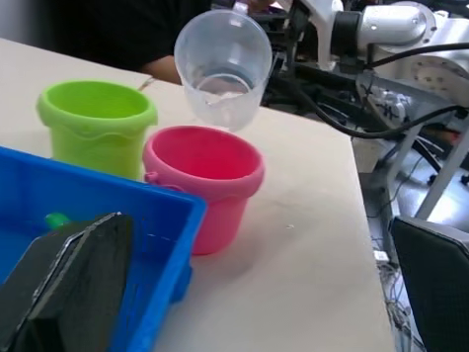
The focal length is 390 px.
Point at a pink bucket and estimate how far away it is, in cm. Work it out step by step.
Pixel: (205, 162)
Edges: (176, 126), (239, 223)
Span in pixels = √((239 - 176)² + (223 - 126)²) = 116 px
True span ≈ 11.2 cm
Depth = focal length · true span / span in pixels = 390 · 11.2 / 116 = 37.7 cm
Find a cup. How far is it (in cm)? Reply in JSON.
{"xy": [223, 51], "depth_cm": 38.2}
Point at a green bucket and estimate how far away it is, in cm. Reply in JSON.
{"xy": [98, 121], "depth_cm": 34.4}
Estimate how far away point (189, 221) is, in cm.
27.6
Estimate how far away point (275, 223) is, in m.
0.435
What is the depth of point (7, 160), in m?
0.296
